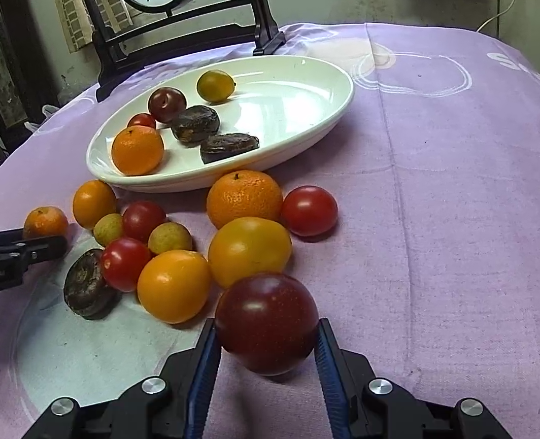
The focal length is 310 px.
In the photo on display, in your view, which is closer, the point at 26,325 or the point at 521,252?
the point at 521,252

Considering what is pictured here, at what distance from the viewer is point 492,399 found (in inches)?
3.51

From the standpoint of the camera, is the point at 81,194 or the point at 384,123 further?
the point at 384,123

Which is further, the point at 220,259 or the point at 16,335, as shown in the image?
the point at 16,335

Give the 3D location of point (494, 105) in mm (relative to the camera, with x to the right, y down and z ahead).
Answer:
(226, -122, 242)

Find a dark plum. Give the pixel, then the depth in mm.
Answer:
(266, 321), 99 mm

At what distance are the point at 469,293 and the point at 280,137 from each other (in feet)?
0.60

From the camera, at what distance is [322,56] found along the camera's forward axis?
0.40 metres

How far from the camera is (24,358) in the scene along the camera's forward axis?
14.6cm

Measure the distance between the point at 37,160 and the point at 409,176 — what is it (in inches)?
19.35

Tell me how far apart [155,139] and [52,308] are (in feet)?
0.50

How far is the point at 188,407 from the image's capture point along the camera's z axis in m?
0.07

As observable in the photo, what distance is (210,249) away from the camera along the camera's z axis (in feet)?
0.48

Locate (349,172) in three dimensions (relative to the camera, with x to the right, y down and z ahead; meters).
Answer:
(0.055, -0.033, 0.211)

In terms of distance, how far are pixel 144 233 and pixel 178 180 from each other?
39mm

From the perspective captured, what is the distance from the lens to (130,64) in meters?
0.55

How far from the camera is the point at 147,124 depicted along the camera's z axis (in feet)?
0.94

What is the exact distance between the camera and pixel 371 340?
12.5cm
